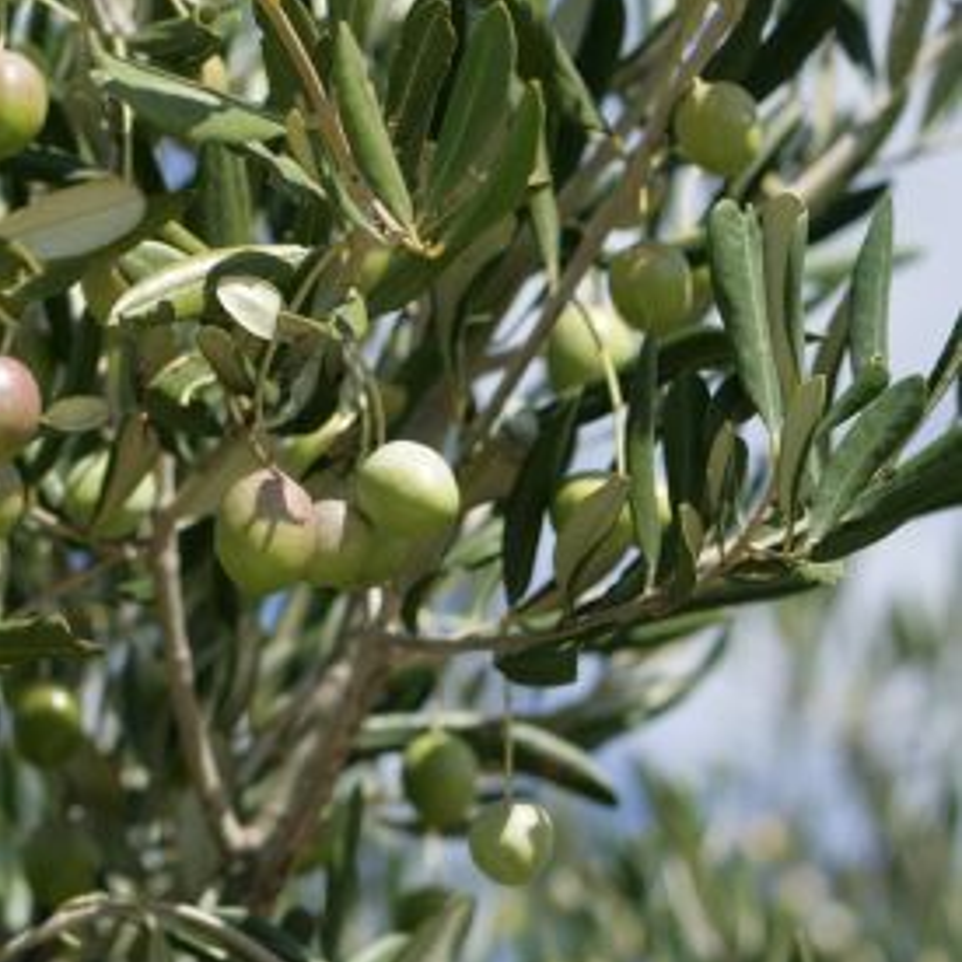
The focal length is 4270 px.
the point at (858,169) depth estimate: 38.1 inches
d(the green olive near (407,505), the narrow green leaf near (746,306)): 2.8 inches
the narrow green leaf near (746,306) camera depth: 29.5 inches
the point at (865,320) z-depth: 29.7 inches
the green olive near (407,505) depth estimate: 29.0 inches
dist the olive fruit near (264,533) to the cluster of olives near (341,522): 0.8 inches
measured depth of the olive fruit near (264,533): 29.1 inches
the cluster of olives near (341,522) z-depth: 29.6 inches
